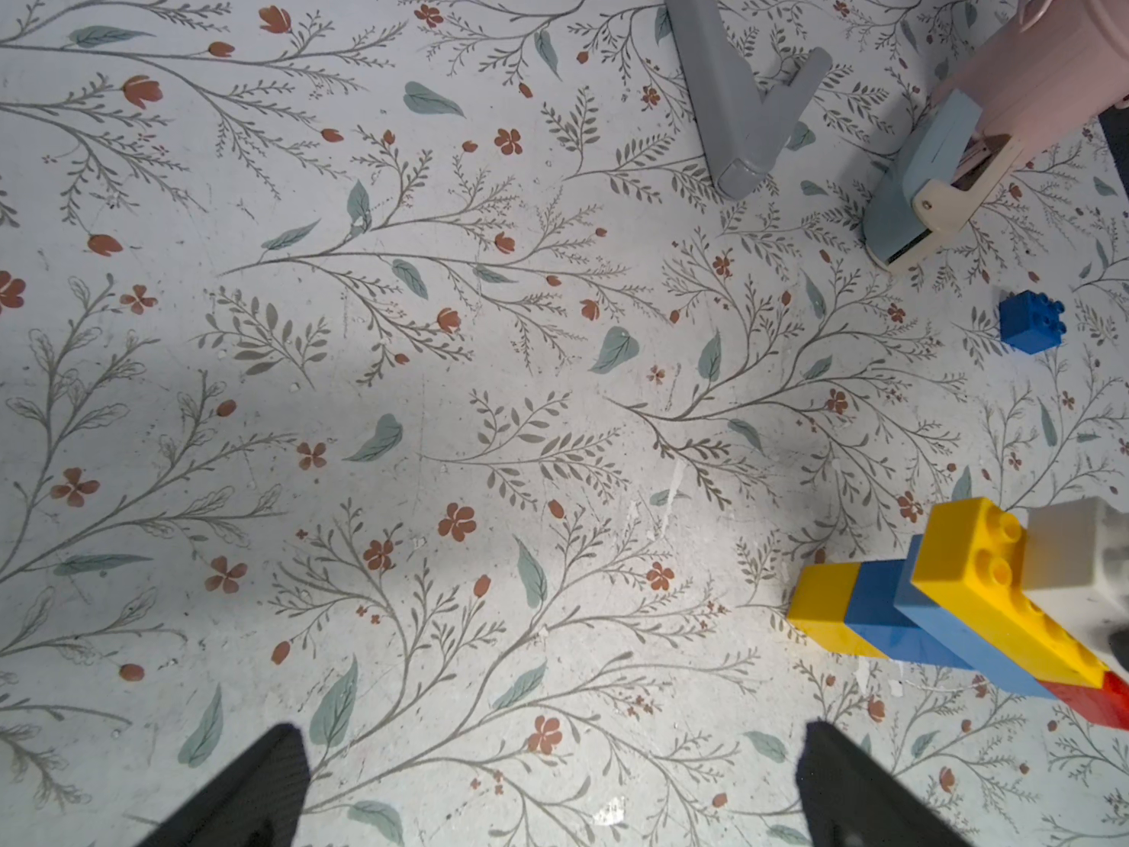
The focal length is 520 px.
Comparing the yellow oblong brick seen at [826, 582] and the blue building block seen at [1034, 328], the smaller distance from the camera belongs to the yellow oblong brick.
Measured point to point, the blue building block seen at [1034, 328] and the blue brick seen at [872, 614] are 28.5 cm apart.
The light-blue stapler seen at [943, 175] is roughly 6.0 cm across.
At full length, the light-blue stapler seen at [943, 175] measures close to 11.3 cm.
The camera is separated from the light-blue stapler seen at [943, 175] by 34.2 cm.
